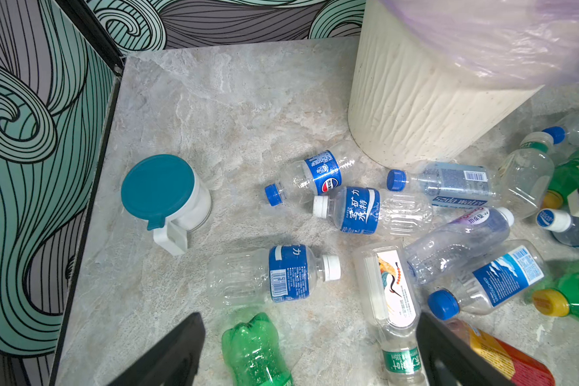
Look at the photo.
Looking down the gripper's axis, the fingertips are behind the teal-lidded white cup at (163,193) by 187mm.
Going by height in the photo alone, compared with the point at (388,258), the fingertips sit lower.
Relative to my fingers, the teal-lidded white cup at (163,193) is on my left.
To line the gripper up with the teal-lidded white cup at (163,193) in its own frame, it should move 180mm to the left and 33mm down.
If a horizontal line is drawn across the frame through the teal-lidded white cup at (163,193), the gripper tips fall below it.
